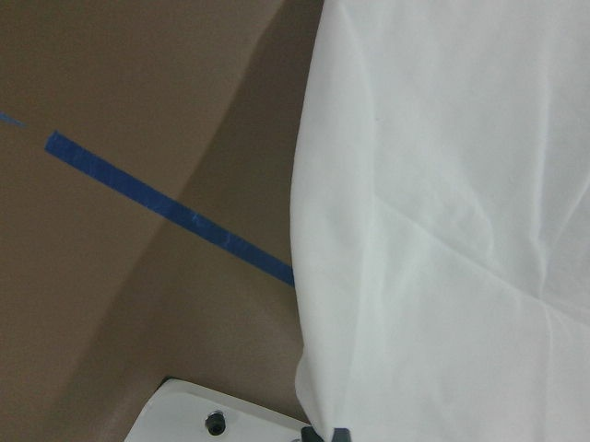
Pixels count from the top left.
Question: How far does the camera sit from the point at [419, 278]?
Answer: 0.260m

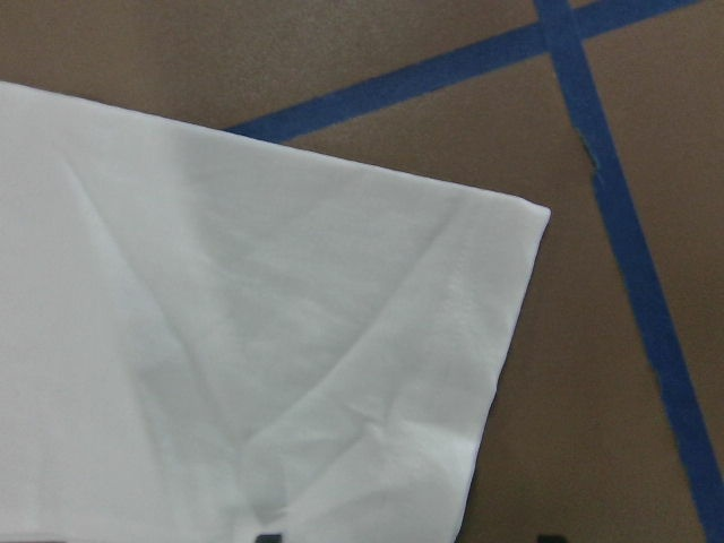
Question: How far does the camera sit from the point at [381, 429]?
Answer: 0.164m

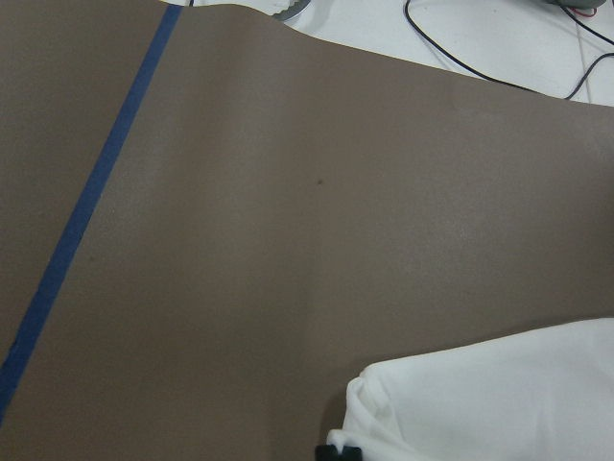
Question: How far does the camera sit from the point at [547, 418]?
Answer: 0.225m

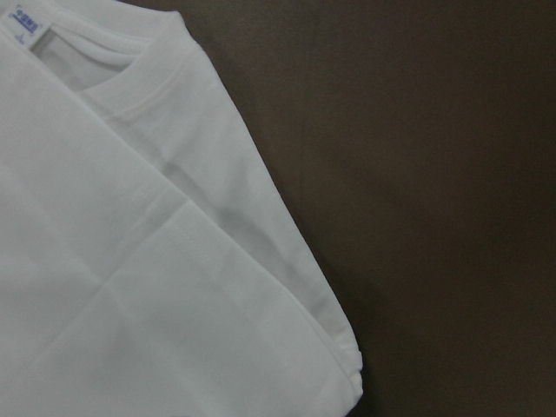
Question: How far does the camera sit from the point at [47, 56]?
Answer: 0.239m

